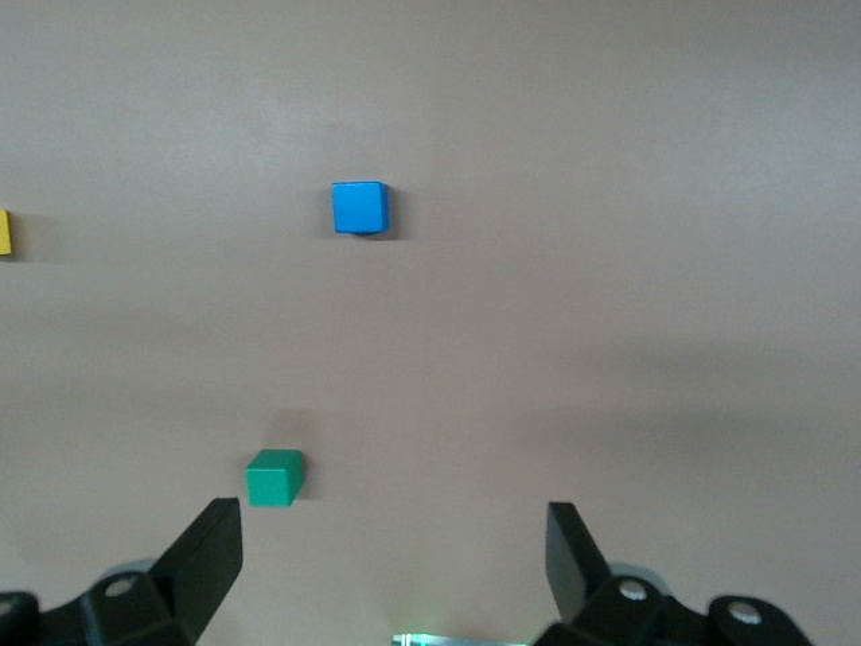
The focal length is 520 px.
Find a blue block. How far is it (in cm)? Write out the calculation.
Location: (359, 207)
Endpoints: (361, 181), (361, 234)
Size in the image = 234 - 181 = 53 px
Actual size ≈ 5.4 cm
Distance from the camera = focal length * actual size / size in the image = 520 * 5.4 / 53 = 53.0 cm
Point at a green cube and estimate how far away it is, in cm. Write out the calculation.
Location: (276, 477)
Endpoints: (246, 478), (303, 478)
Size in the image = 303 - 246 = 57 px
Actual size ≈ 6.6 cm
Distance from the camera = focal length * actual size / size in the image = 520 * 6.6 / 57 = 60.2 cm
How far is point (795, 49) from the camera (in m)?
0.518
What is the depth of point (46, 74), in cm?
55.9
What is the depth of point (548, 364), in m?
0.603
